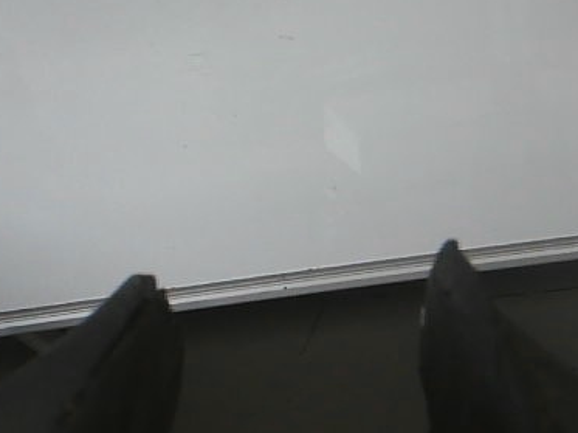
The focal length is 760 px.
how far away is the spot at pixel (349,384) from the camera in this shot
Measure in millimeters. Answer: 1133
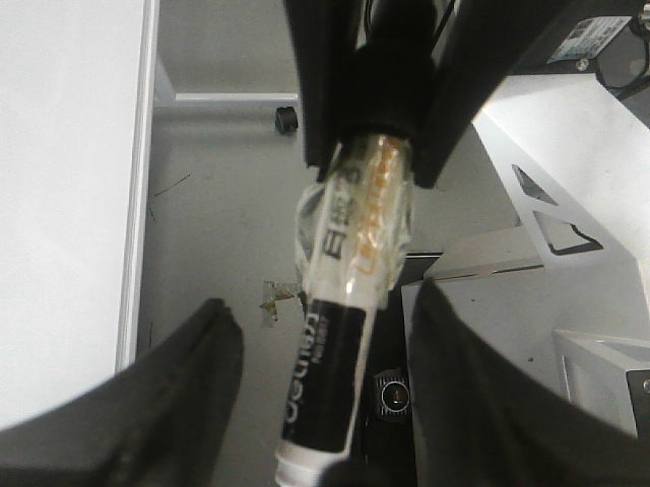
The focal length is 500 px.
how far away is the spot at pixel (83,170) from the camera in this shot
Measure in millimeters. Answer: 378
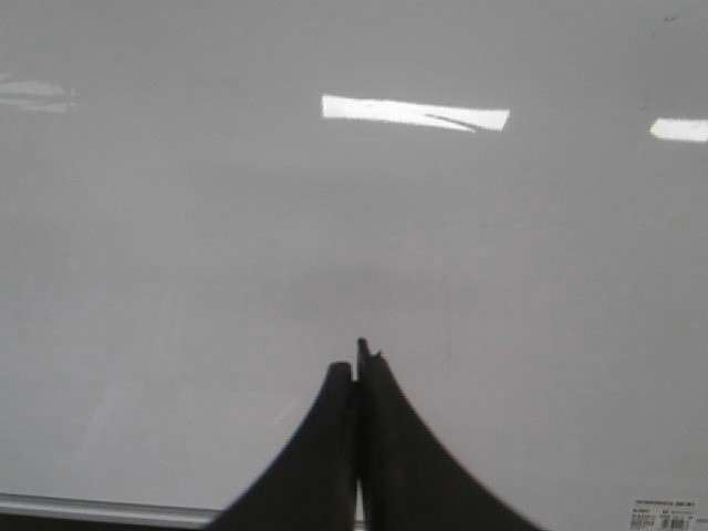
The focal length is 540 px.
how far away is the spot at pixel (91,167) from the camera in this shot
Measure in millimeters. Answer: 381
